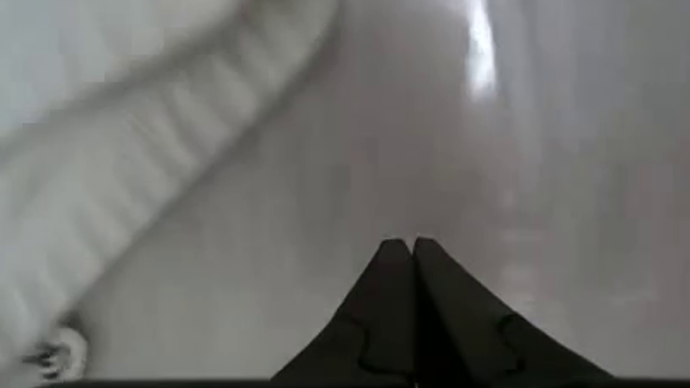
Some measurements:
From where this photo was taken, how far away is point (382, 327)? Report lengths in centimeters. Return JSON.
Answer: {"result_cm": 6.9}
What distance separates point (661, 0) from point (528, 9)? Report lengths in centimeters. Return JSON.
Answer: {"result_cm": 2.9}
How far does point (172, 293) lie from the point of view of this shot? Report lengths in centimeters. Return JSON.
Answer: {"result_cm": 13.9}
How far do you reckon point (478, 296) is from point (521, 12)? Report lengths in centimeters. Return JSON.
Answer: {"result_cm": 7.3}
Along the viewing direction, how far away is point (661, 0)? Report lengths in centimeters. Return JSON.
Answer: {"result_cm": 11.8}
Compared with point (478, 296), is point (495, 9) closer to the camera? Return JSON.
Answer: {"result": false}
